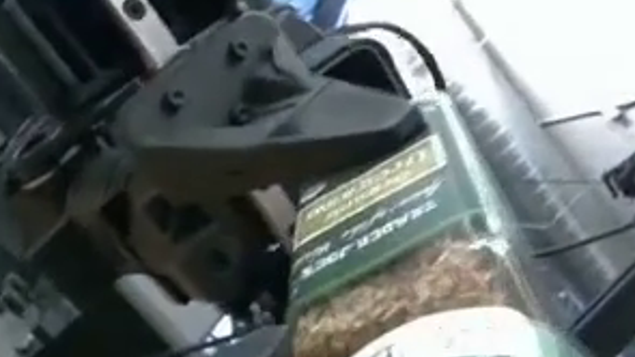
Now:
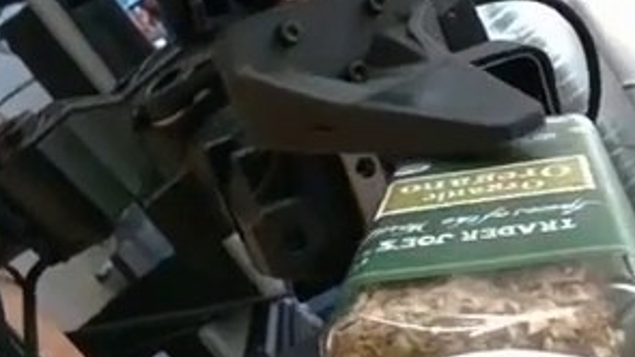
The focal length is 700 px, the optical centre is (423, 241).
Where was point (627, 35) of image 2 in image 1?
[535, 74]
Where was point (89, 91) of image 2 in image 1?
out of view
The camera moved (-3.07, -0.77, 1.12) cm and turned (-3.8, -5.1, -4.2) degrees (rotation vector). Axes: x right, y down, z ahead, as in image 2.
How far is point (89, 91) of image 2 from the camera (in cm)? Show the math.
Match in image 1: out of view, so can't triangulate
Estimated depth ≈ 75.0 cm
